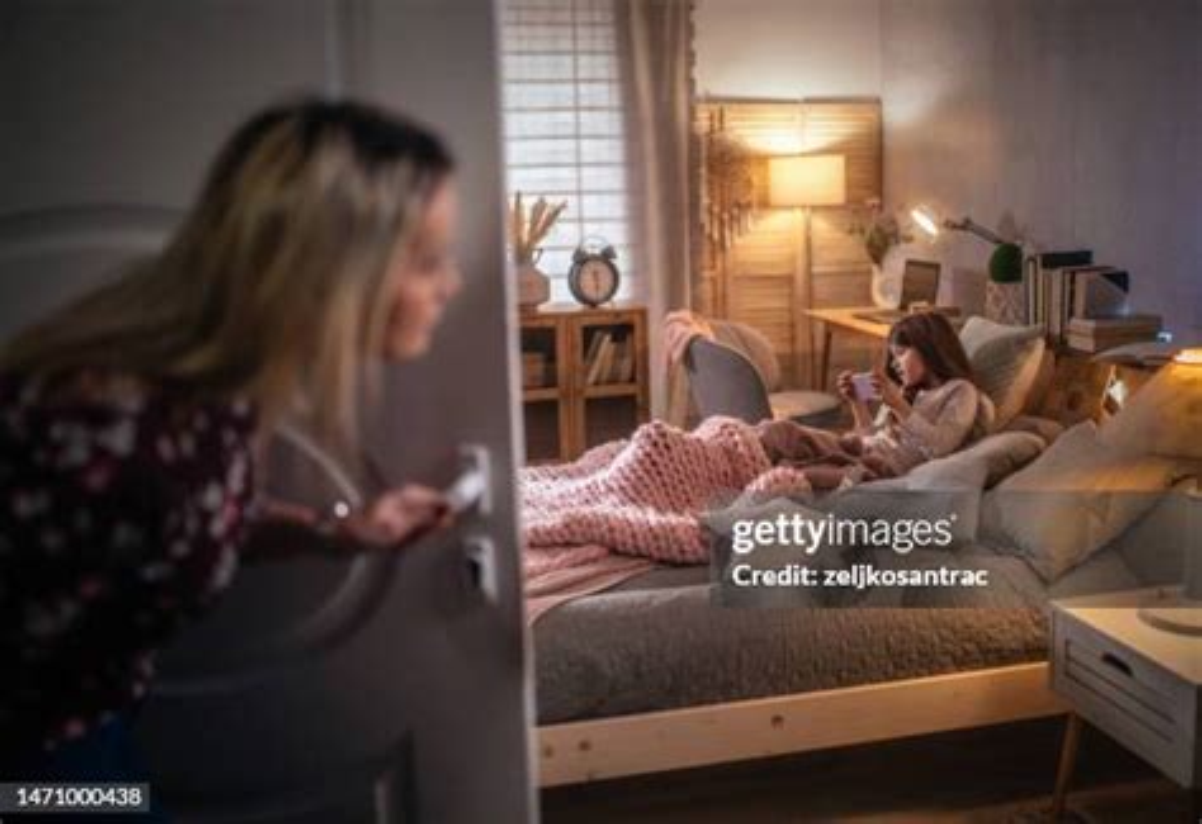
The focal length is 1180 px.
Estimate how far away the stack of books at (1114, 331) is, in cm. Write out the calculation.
Edges: (1065, 336), (1162, 329)
Actual size ≈ 20.6 cm
Size in the image = √((1162 - 1065)² + (336 - 329)²) = 97 px
Depth = focal length × actual size / size in the image = 1180 × 20.6 / 97 = 250.6 cm
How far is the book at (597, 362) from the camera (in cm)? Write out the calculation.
Edges: (607, 332), (594, 385)
Actual size ≈ 16.5 cm
Size in the image = √((607 - 594)² + (385 - 332)²) = 55 px
Depth = focal length × actual size / size in the image = 1180 × 16.5 / 55 = 354.0 cm
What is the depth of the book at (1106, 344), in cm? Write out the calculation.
Edges: (1066, 338), (1155, 340)
Actual size ≈ 18.9 cm
Size in the image = √((1155 - 1066)² + (340 - 338)²) = 89 px
Depth = focal length × actual size / size in the image = 1180 × 18.9 / 89 = 250.6 cm
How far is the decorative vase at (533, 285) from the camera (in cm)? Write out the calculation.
Edges: (533, 262), (533, 309)
Actual size ≈ 14.1 cm
Size in the image = 309 - 262 = 47 px
Depth = focal length × actual size / size in the image = 1180 × 14.1 / 47 = 354.0 cm
